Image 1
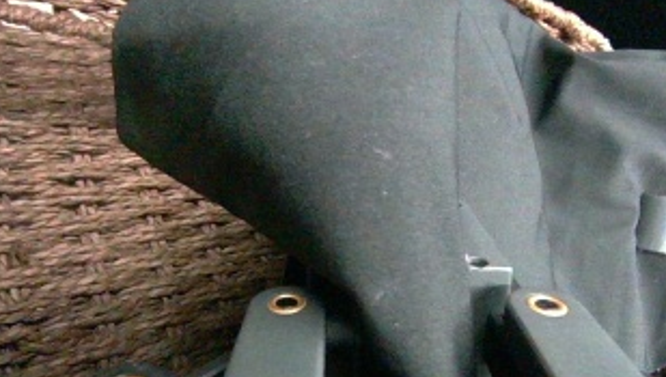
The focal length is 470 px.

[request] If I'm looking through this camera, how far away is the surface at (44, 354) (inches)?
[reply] 6.4 inches
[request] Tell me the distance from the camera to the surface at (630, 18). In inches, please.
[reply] 44.0 inches
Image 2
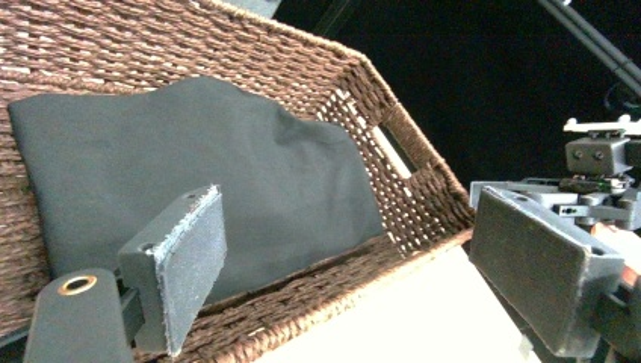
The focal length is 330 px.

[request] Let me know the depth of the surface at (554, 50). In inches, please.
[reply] 41.3 inches
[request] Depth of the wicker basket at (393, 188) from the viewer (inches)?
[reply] 16.0 inches
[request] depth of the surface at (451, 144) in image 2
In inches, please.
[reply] 51.7 inches
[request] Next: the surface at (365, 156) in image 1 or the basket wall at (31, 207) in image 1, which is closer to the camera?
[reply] the surface at (365, 156) in image 1
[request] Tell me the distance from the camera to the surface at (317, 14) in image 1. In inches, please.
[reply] 3.2 inches
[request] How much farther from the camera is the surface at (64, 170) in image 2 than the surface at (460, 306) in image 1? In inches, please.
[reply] 4.7 inches
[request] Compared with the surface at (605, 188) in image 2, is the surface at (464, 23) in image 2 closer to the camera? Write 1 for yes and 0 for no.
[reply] 0
